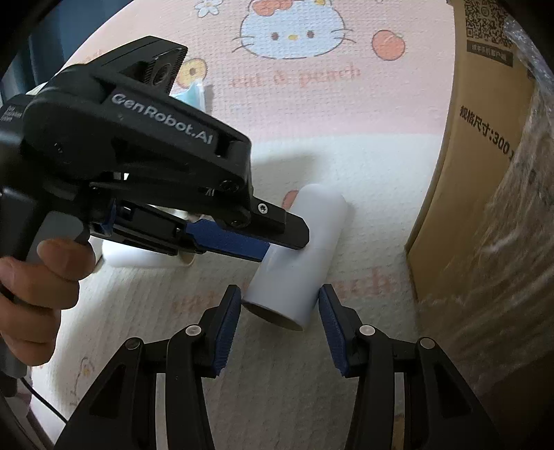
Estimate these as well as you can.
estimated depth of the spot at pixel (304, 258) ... 13.8 cm
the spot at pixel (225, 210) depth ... 8.9 cm
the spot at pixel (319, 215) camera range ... 15.4 cm
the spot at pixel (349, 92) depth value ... 30.7 cm
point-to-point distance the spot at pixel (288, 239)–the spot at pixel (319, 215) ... 4.0 cm
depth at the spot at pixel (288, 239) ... 12.7 cm
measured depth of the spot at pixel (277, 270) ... 13.6 cm
